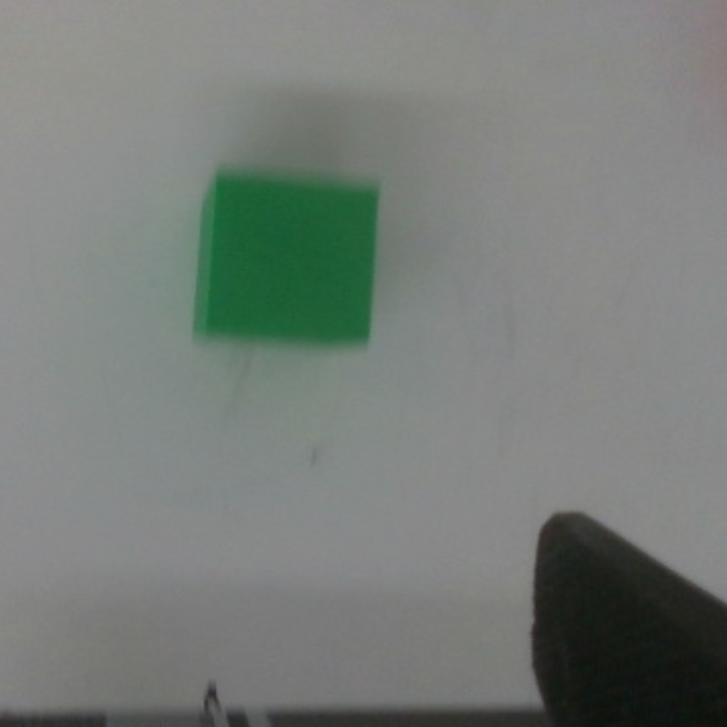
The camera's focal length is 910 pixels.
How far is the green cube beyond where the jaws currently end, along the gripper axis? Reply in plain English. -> The green cube: 16.0 centimeters.
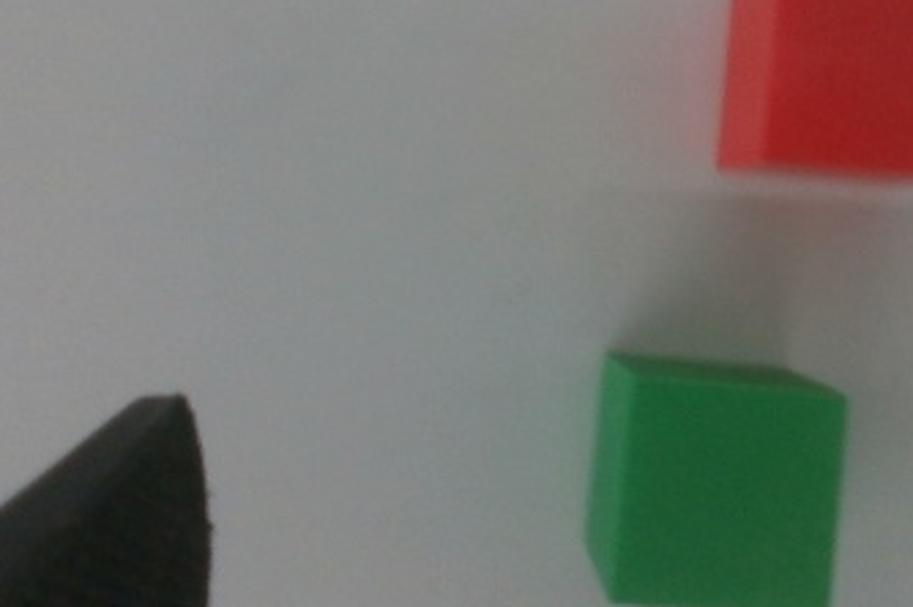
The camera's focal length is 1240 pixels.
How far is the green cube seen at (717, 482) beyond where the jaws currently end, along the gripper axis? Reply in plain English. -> The green cube seen at (717, 482): 12.7 centimeters.
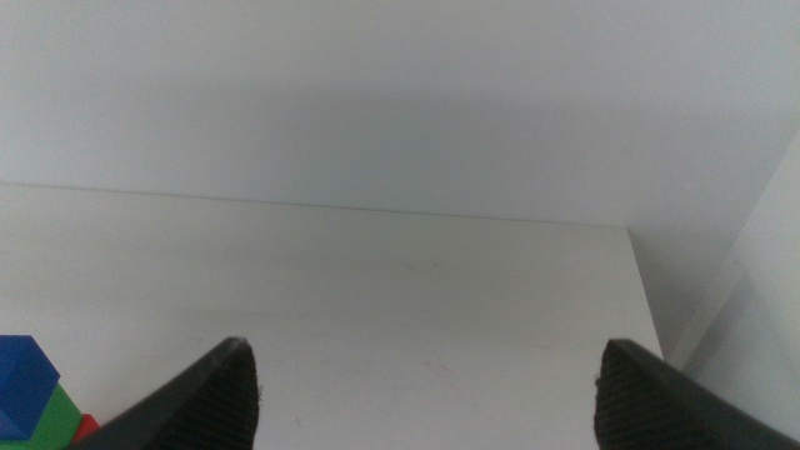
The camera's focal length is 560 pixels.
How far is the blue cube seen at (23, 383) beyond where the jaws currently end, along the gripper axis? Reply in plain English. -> The blue cube seen at (23, 383): 22.3 centimeters.
